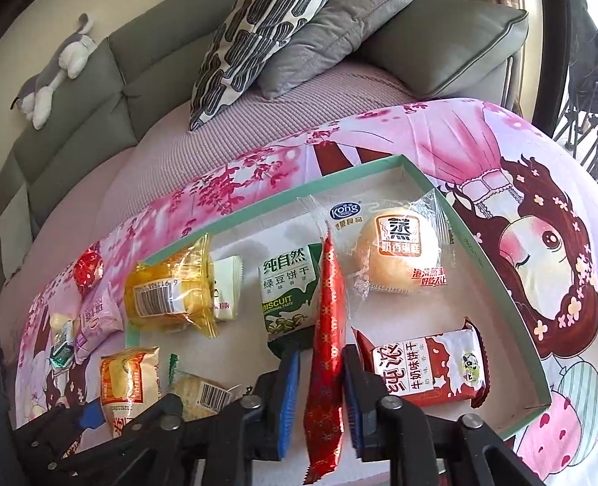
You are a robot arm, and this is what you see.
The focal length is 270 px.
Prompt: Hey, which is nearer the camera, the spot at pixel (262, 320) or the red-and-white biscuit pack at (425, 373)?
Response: The red-and-white biscuit pack at (425, 373) sits closer.

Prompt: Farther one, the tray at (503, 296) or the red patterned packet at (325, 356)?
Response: The tray is farther.

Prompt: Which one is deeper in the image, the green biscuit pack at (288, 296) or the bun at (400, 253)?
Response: The green biscuit pack, I'd say.

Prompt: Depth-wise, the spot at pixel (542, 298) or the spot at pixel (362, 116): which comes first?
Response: The spot at pixel (542, 298) is nearer.

